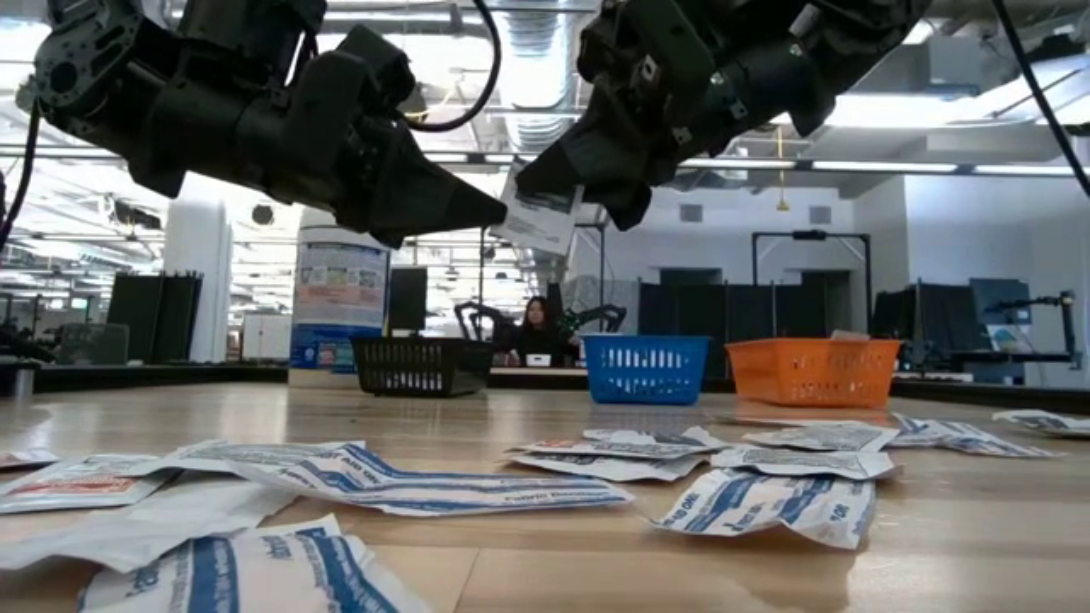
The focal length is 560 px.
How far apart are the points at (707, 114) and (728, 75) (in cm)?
2.8
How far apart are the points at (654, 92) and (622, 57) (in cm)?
6.0
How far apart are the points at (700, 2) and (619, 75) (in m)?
0.069
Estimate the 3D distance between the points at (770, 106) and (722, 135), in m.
0.036
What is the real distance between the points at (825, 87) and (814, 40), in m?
0.037
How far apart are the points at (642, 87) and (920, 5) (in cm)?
20.0
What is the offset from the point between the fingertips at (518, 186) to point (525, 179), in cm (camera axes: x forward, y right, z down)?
-0.9, 0.5, -0.2
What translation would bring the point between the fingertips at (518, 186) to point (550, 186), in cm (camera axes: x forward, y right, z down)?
-0.7, 2.0, 0.2
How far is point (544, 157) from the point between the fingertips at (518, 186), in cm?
2.4
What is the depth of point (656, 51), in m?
0.270
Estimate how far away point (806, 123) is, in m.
0.382
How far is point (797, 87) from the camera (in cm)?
35.8
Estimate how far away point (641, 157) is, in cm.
32.2
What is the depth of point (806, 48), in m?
0.352
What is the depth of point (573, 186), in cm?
36.0
